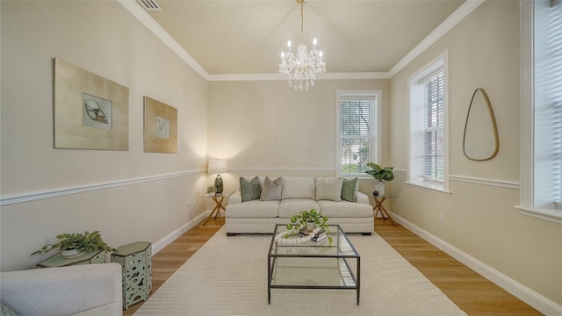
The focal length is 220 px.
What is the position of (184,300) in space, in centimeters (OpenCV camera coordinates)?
(-83, 123, 187)

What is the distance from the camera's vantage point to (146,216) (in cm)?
261

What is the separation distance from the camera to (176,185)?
10.9 feet

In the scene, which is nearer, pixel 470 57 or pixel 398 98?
pixel 470 57

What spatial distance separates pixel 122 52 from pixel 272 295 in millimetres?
2841

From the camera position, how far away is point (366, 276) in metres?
2.23

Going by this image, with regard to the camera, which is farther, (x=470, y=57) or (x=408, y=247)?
(x=408, y=247)

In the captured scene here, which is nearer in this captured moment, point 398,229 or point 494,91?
point 494,91

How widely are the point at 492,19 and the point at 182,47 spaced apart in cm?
382

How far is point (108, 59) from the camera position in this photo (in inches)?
82.4

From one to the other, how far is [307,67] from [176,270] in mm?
2776

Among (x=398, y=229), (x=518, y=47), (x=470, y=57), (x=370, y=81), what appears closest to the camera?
(x=518, y=47)

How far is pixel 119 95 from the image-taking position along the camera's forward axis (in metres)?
2.21

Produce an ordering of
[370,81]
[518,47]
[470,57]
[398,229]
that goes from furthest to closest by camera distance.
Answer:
[370,81] → [398,229] → [470,57] → [518,47]

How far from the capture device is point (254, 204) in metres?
3.40

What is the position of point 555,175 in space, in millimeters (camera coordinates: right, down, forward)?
(2252, 141, 1777)

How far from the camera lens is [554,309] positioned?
1.63 metres

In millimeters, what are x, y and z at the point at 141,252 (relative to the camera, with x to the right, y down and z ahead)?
(-1185, 804, 1845)

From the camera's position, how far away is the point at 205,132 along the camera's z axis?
4391 mm

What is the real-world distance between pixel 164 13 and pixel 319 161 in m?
3.41

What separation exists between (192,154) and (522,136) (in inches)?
164

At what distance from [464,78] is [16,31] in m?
3.99

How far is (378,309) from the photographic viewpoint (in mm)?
1763
